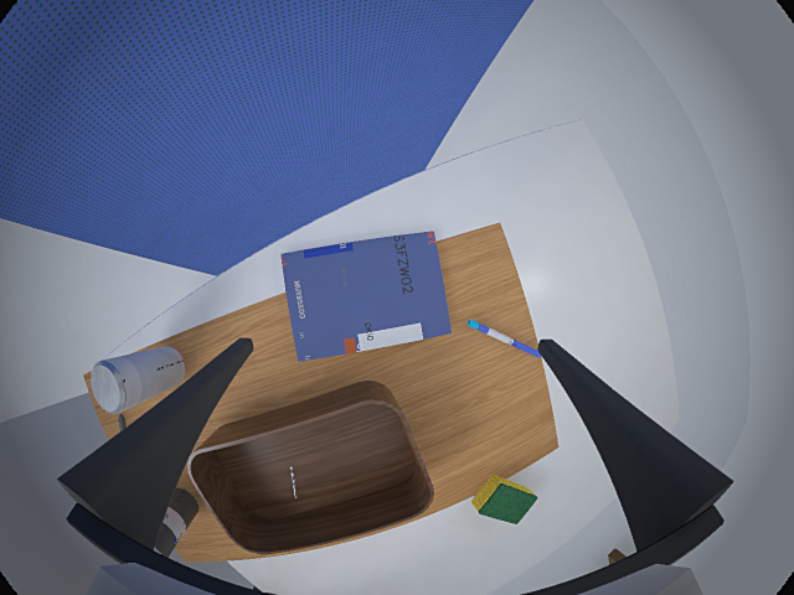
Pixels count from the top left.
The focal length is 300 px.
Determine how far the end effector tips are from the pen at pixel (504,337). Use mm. 303 mm
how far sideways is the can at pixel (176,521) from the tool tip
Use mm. Left by 285 mm
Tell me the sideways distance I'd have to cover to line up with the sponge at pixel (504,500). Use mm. Right by 154 mm
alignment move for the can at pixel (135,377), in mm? Left by 253 mm and down by 92 mm
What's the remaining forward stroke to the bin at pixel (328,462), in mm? 144 mm
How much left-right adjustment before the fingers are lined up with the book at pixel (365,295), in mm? Left by 36 mm
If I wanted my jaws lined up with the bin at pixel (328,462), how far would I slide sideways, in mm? Left by 87 mm
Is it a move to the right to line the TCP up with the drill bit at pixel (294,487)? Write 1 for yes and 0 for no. 0
